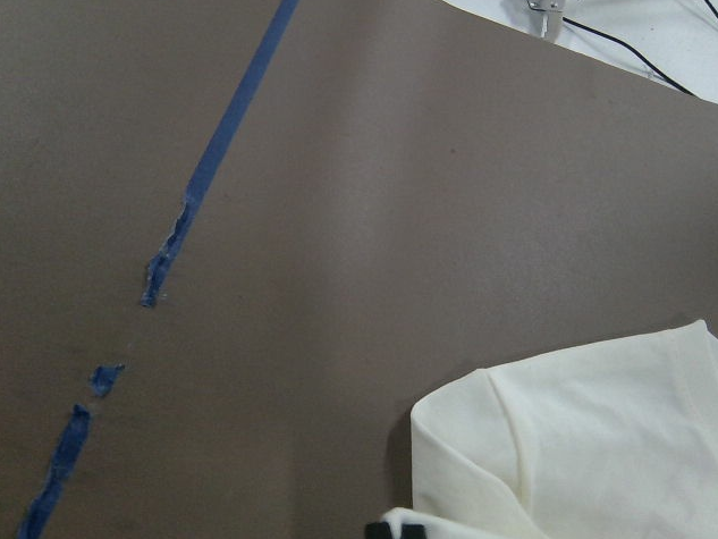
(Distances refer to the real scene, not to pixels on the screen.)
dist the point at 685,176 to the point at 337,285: 238mm
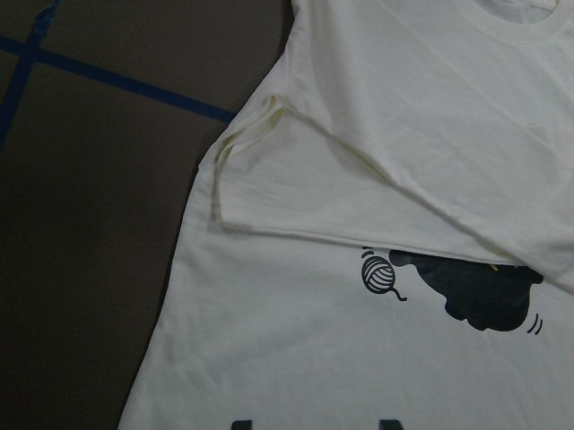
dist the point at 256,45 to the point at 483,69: 233mm
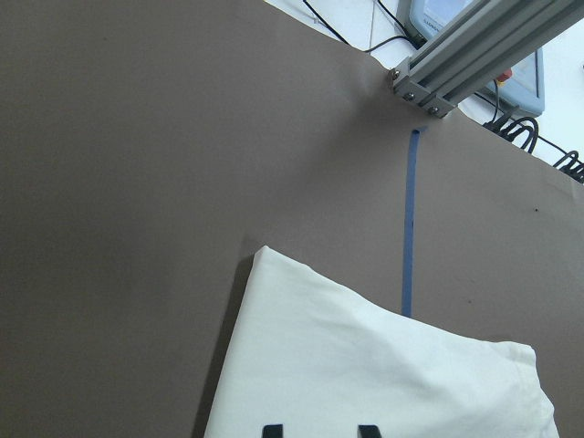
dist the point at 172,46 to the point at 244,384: 247mm
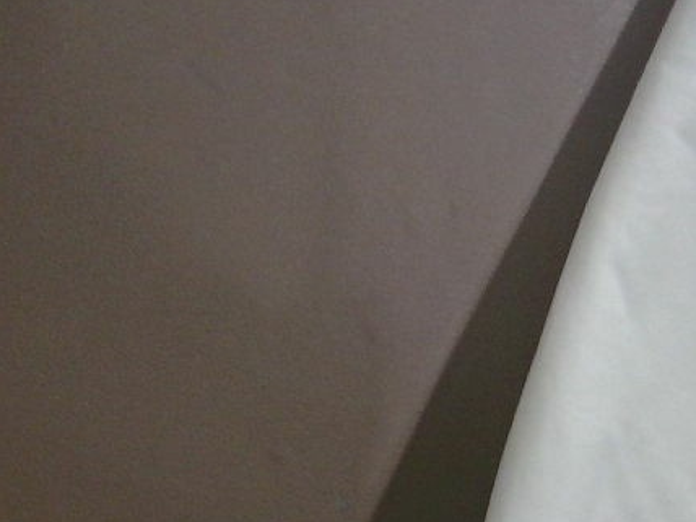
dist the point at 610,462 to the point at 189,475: 111mm
